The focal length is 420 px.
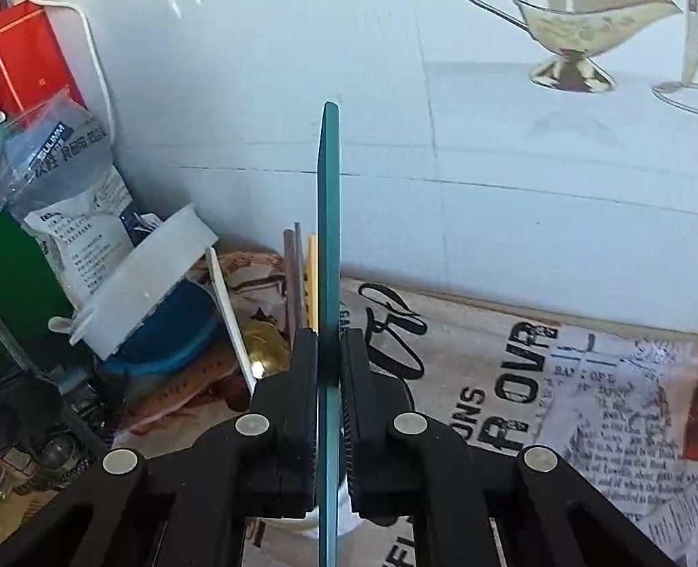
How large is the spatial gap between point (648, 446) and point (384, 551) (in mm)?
240

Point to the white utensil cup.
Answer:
(347, 503)

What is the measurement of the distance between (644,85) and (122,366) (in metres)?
0.509

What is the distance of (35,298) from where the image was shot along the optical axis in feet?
1.272

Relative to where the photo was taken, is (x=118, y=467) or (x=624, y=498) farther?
(x=624, y=498)

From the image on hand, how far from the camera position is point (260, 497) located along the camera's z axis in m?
0.069

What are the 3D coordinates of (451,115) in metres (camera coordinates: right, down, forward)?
(0.071, -0.112, 0.263)

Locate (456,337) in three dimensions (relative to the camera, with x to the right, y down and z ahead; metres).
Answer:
(0.105, 0.054, 0.403)

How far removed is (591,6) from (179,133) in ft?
1.269

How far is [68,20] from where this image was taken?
0.319 metres

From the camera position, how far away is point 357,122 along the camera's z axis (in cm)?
29.9

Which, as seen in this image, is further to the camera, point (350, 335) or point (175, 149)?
point (175, 149)

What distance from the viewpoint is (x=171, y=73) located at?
1.089ft

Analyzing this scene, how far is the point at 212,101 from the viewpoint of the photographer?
0.340m

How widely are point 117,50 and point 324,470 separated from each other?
1.401ft

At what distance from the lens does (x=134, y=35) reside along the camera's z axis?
31.1 cm

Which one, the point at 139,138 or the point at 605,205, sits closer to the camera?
the point at 605,205

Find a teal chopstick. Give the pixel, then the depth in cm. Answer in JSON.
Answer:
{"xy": [330, 212], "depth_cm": 12.9}

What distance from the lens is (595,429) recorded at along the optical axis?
307mm
